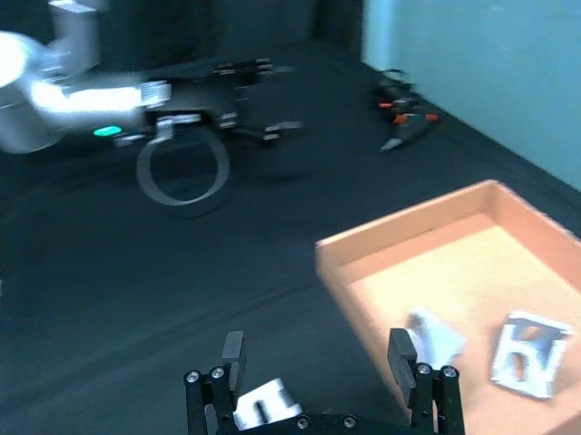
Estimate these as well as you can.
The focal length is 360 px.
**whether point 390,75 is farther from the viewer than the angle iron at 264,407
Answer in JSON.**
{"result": true}

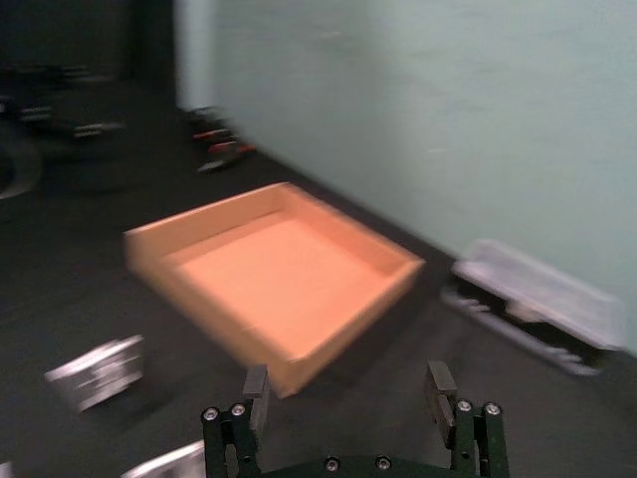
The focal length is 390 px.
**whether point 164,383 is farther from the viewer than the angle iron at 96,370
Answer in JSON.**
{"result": true}

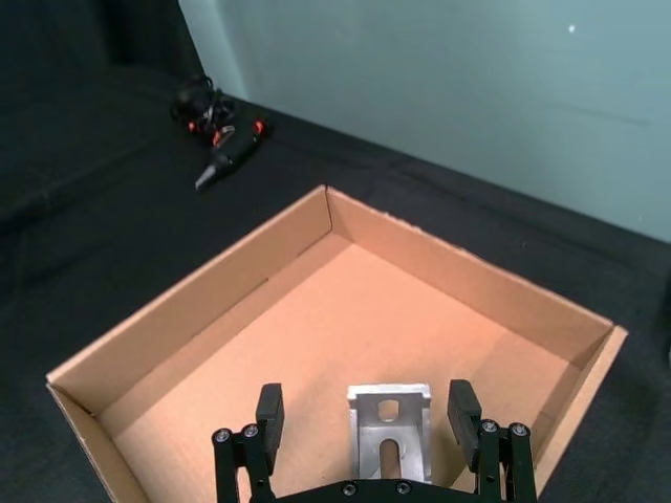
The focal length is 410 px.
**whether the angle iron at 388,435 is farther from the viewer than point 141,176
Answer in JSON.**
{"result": false}

